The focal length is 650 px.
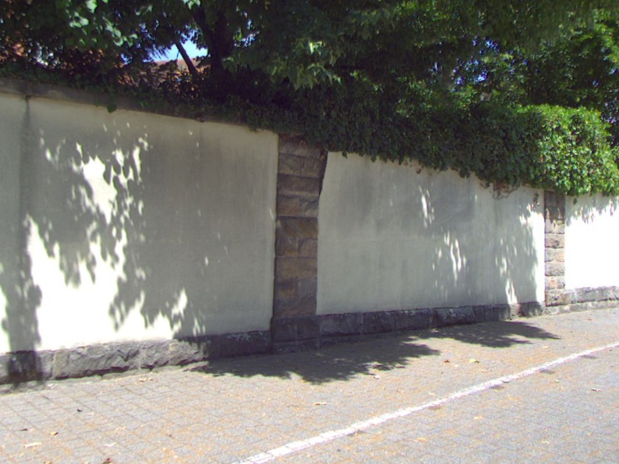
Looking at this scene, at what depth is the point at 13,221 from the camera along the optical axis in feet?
16.5

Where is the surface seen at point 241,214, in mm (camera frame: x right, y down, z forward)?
(-697, -174, 6613)

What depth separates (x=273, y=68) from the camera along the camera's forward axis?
15.8 ft

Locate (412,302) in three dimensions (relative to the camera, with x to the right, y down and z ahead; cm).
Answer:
(126, 84, 842)

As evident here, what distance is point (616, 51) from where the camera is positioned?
1198cm

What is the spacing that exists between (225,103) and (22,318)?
2.79 meters

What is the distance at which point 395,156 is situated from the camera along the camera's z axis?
816 cm

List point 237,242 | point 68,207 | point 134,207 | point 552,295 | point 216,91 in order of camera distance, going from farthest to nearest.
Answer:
point 552,295
point 216,91
point 237,242
point 134,207
point 68,207

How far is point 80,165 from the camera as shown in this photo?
5.43m

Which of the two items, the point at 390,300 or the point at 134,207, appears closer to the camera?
the point at 134,207

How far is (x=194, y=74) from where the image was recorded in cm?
861

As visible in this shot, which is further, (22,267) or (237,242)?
(237,242)

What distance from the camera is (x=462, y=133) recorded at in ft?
29.4

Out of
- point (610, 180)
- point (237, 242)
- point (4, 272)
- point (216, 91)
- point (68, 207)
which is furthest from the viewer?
point (610, 180)

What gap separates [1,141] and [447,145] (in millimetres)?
5597

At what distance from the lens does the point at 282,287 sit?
691 centimetres

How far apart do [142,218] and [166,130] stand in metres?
0.84

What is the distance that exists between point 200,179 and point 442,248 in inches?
150

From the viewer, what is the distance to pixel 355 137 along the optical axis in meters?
7.48

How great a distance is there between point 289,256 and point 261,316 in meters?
0.69

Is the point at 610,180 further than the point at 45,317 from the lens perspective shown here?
Yes

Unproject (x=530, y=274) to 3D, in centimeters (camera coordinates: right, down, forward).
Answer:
(328, 61, 1030)

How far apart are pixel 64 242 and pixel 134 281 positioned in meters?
0.75
